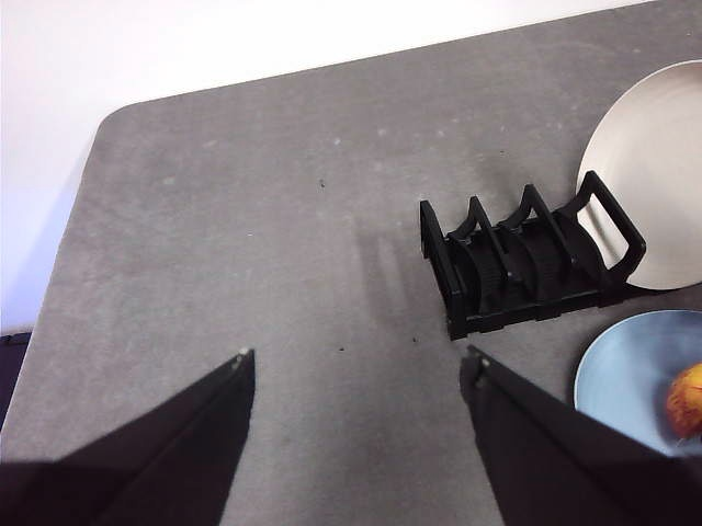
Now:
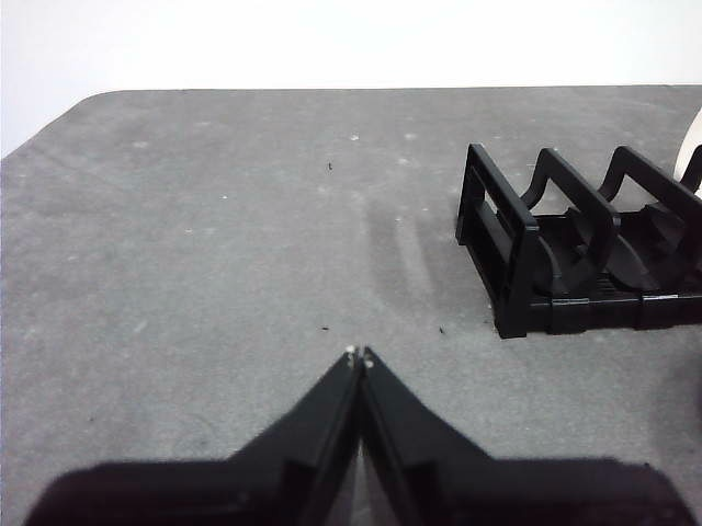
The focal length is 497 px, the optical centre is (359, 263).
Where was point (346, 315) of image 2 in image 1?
[353, 336]
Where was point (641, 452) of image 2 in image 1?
hidden
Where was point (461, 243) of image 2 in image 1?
[425, 257]
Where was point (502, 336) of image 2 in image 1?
[452, 339]
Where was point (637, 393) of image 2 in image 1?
[530, 371]
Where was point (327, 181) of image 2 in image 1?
[322, 202]
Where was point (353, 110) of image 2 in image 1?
[331, 100]
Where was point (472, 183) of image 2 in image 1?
[425, 226]
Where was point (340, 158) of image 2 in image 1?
[329, 171]
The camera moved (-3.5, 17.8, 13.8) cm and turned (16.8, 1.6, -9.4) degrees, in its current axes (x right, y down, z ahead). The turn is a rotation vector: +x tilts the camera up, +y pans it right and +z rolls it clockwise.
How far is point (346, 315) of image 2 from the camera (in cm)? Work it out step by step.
In image 1: (353, 336)
Lens distortion: small
Corrected for the turn = (353, 336) rotated by (-16.8, -1.6, 9.4) degrees = (312, 492)
Disparity in y = 492 - 315 = 177 px
Pixels from centre = 492 - 263 = 229 px
Depth = (focal length × move down - pixels from centre × move ahead) / disparity = (497 × 17.8 - 229 × 13.8) / 177 = (8846.6 - 3160.2) / 177 = 5686.4 / 177 = 32.1 cm
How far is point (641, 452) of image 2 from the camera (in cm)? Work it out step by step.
In image 1: hidden, so can't triangulate
Depth ≈ 23.9 cm
